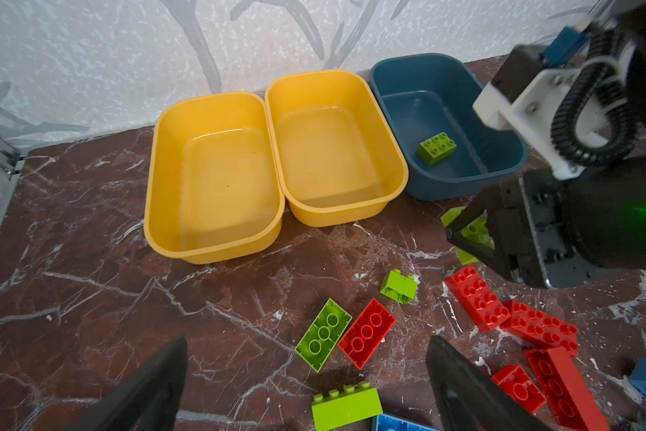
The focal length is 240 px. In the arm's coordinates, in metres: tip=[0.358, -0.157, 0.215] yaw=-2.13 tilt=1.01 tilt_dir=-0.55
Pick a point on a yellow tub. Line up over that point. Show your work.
Yellow tub: pixel (337, 154)
Going straight down, the gripper lands at: (308, 365)
Error right in the image ≈ 0.054 m
Error up in the image ≈ 0.278 m
Image right, in the arm's axes = (cos(yaw), sin(yaw)) = (cos(-2.13), sin(-2.13)) = (-0.531, -0.848)
Image up, in the arm's axes = (-sin(yaw), cos(yaw)) = (0.848, -0.531)
Move = error right × image right + error up × image up = 0.054 × (-0.531, -0.848) + 0.278 × (0.848, -0.531) = (0.207, -0.193) m
New position = tip + move = (0.358, -0.157) + (0.207, -0.193) = (0.565, -0.350) m
Distance to move = √(0.207² + (-0.193)²) = 0.283 m
Already lined up (within 0.02 m)? 0.283 ≥ 0.02, so no
